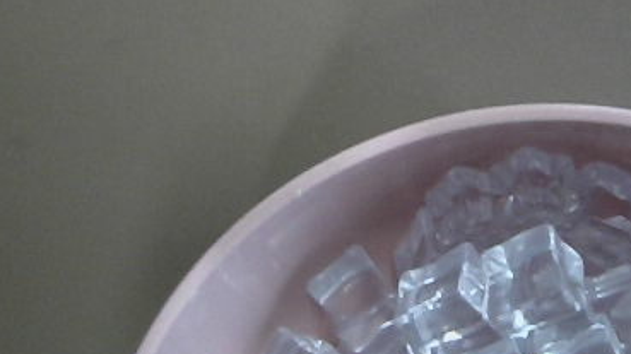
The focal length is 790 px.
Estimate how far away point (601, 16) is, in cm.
26.1
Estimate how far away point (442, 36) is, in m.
0.264
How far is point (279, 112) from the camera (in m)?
0.269
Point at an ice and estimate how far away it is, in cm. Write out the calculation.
Location: (353, 295)
Edges: (330, 263), (375, 330)
Apparent span = sqrt((375 - 330)^2 + (330 - 263)^2) = 81 px
Physical span ≈ 2.4 cm
Depth = focal length * physical span / apparent span = 790 * 2.4 / 81 = 23.4 cm
